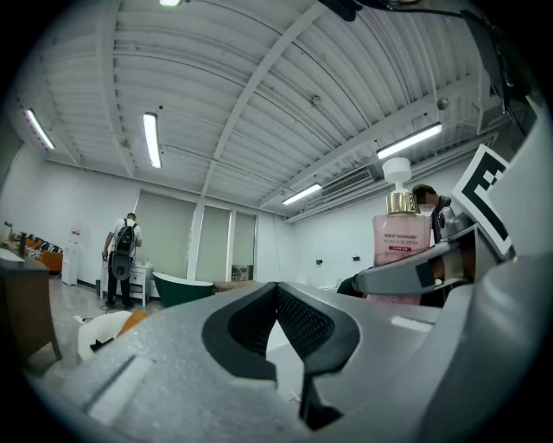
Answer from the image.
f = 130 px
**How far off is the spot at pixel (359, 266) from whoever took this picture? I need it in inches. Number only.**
115.2

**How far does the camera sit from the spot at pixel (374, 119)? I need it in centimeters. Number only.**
149.1

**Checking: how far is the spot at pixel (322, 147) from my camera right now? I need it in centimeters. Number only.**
218.9

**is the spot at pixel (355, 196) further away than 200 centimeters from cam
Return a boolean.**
true

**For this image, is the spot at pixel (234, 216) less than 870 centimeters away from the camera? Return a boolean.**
true

